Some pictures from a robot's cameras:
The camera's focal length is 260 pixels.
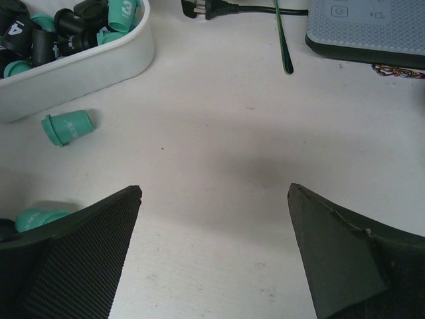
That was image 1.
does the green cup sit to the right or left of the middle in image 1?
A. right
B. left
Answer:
B
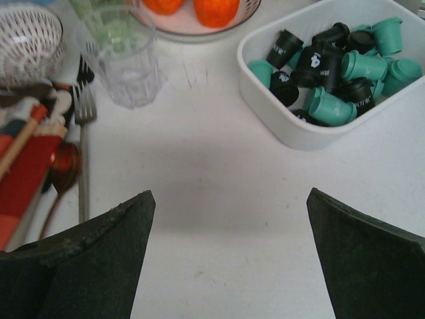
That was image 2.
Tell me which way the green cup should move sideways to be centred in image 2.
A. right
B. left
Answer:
B
